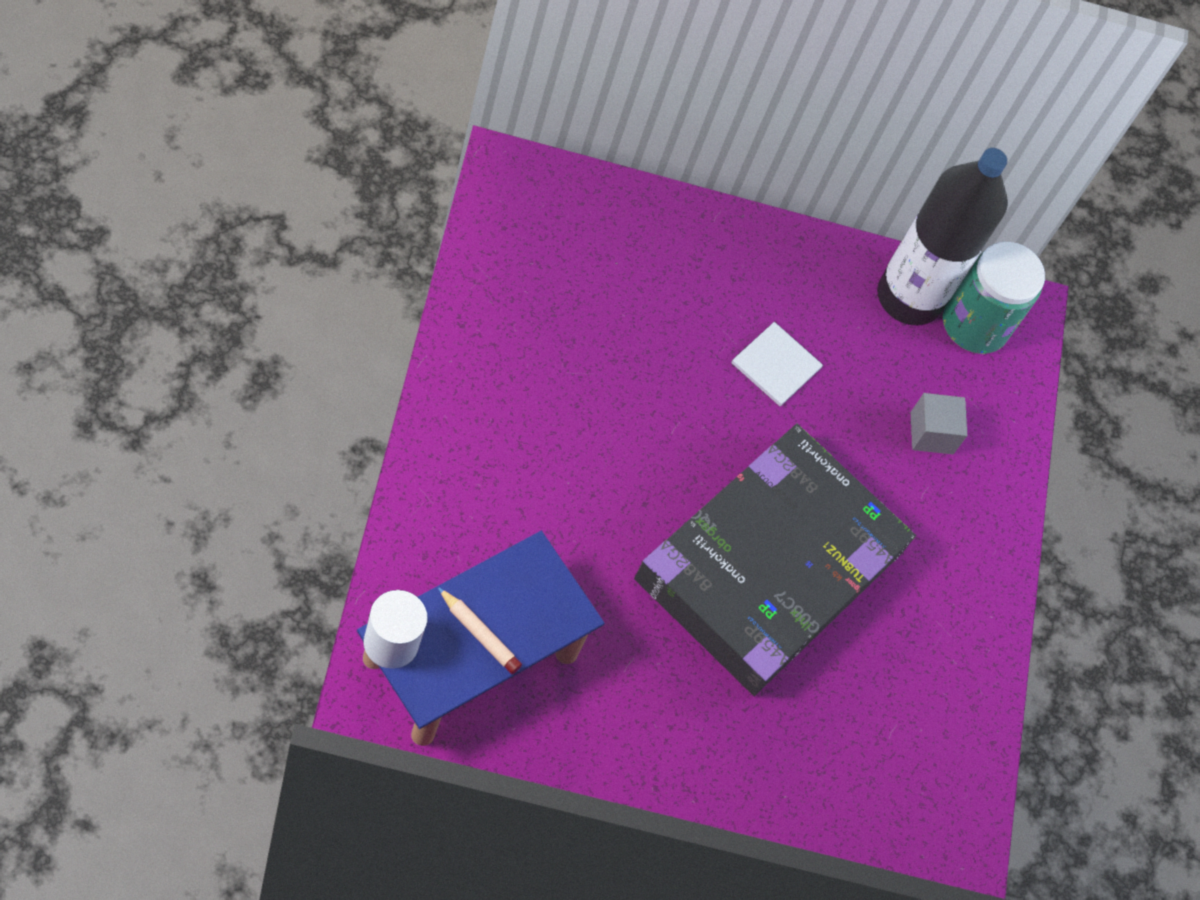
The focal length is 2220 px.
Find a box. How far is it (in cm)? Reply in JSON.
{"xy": [774, 558], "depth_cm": 253.9}
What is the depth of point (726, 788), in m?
2.46
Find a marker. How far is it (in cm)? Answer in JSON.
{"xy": [482, 633], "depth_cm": 237.3}
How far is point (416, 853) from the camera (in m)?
2.25
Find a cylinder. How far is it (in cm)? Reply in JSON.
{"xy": [395, 629], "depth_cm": 229.3}
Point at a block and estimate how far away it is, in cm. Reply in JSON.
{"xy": [938, 423], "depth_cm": 266.3}
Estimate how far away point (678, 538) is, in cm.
252.7
